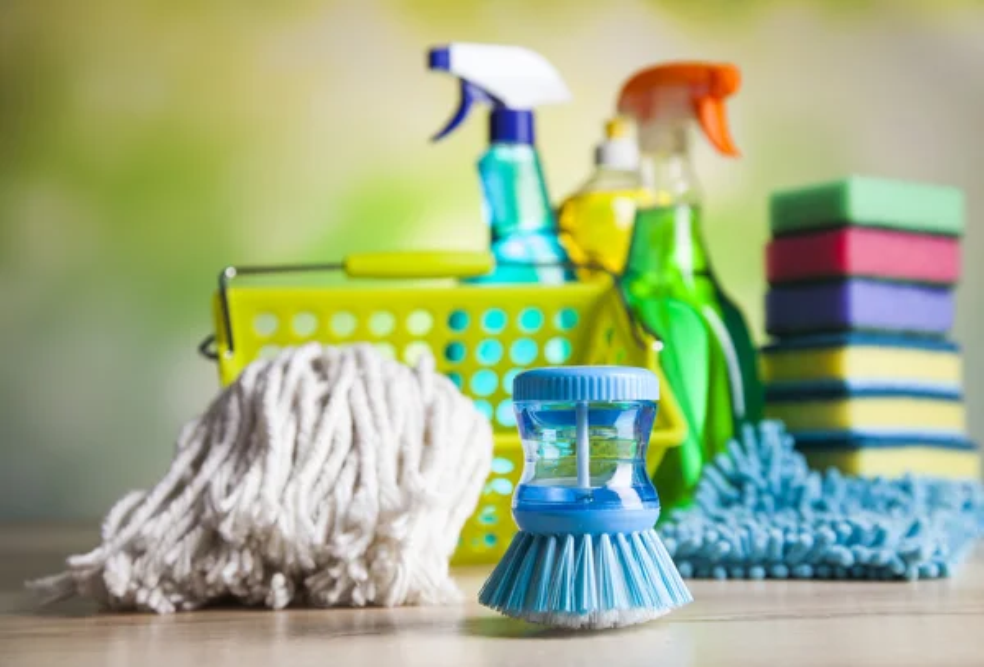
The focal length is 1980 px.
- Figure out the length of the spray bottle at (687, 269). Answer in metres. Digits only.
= 0.223
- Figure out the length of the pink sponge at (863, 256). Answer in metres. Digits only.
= 0.108
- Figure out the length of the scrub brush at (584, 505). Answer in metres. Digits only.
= 0.097
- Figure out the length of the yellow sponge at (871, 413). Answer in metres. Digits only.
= 0.109
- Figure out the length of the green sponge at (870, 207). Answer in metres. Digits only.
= 0.110
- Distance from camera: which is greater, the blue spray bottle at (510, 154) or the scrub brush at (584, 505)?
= blue spray bottle
